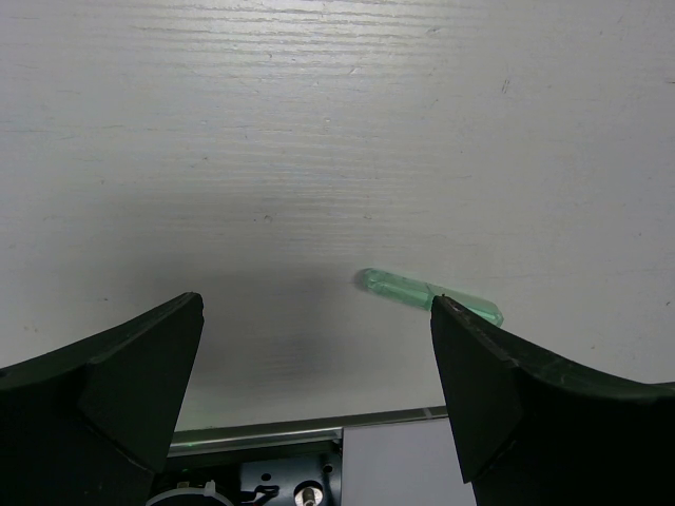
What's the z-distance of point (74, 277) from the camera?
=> 21.1 cm
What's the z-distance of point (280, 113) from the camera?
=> 20.2 cm
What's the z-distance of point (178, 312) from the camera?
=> 12.7 cm
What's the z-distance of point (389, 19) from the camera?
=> 19.6 cm
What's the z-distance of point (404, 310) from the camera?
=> 25.0 cm
